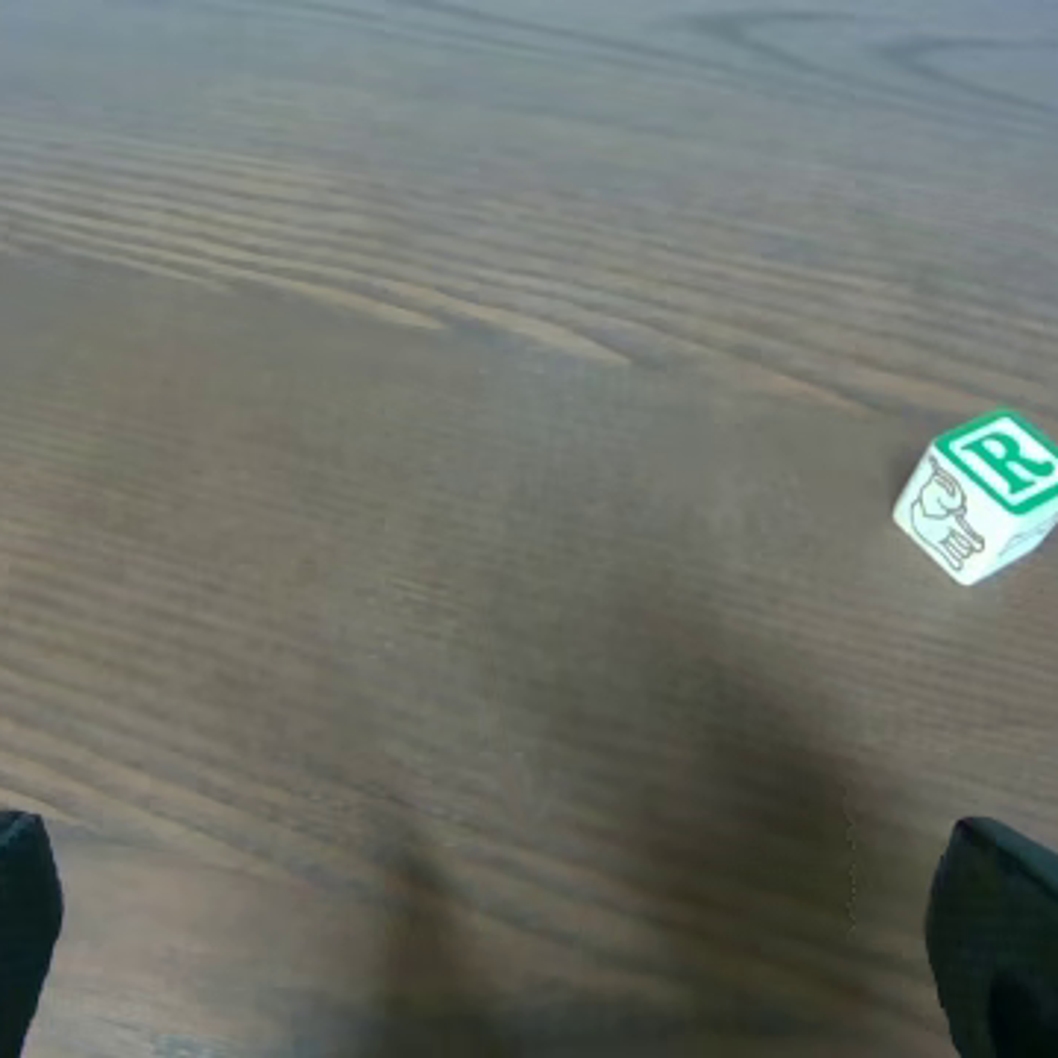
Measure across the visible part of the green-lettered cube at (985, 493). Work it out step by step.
Real size ≈ 4.3 cm
Opposite edges: (931, 558), (1039, 430)
Size in pixels = √((1039 - 931)² + (558 - 430)²) = 167 px
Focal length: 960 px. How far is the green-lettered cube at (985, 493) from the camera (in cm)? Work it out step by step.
Depth = focal length · real size / size in pixels = 960 · 4.3 / 167 = 24.7 cm
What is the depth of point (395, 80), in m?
0.41
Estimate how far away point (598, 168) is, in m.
0.38
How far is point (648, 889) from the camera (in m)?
0.20
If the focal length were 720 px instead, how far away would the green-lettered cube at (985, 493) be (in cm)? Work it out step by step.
Depth = focal length · real size / size in pixels = 720 · 4.3 / 167 = 18.5 cm
